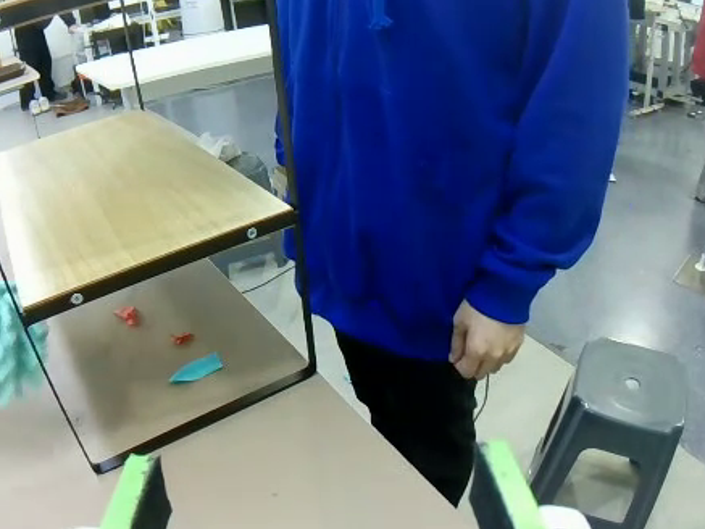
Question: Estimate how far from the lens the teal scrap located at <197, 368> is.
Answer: Around 51.3 cm.

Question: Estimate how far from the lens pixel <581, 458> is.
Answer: Around 133.2 cm.

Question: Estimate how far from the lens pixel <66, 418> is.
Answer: Around 43.6 cm.

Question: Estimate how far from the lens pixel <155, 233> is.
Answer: Around 39.9 cm.

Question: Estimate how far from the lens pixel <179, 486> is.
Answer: Around 39.9 cm.

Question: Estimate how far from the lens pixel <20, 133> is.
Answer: Around 376.4 cm.

